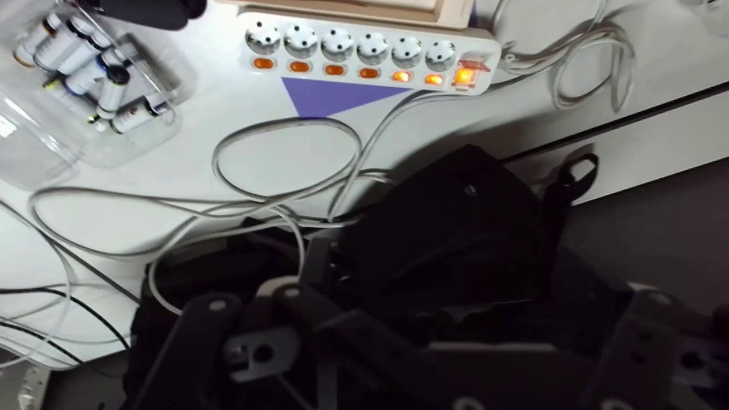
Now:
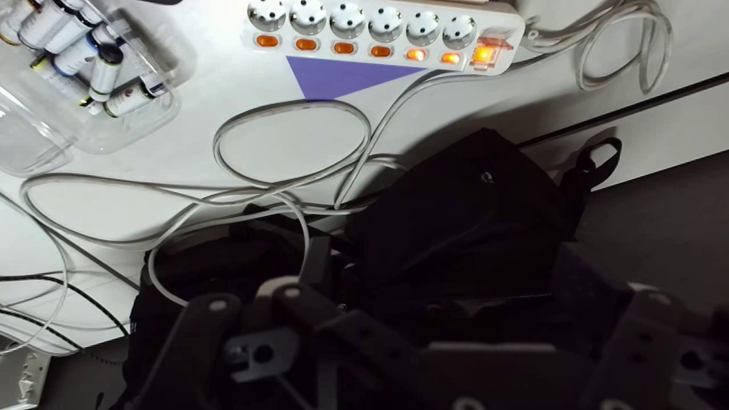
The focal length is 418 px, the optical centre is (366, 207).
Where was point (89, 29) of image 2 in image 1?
[98, 52]
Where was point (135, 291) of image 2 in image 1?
[136, 304]
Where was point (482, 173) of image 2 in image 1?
[466, 187]
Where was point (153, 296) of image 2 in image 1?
[153, 307]
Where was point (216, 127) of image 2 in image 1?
[215, 143]
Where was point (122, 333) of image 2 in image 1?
[123, 347]
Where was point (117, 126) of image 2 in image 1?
[122, 142]
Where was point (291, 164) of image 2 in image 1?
[286, 179]
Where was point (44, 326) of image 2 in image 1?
[45, 339]
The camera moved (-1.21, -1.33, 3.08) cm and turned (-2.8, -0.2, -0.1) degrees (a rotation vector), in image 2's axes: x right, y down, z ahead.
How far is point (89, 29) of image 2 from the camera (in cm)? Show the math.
In image 1: (98, 52)
Lens distortion: small
With the camera's turn undone = (98, 52) rotated by (2.8, 0.2, 0.1) degrees = (95, 28)
Disparity in x = 95 - 89 = 6 px, too small to triangulate
Depth ≈ 44.3 cm
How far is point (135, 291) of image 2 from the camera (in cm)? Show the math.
In image 1: (136, 304)
Lens distortion: small
With the camera's turn undone = (136, 304) rotated by (2.8, 0.2, 0.1) degrees = (140, 282)
Disparity in y = 282 - 291 = -9 px, too small to triangulate
Depth ≈ 81.1 cm
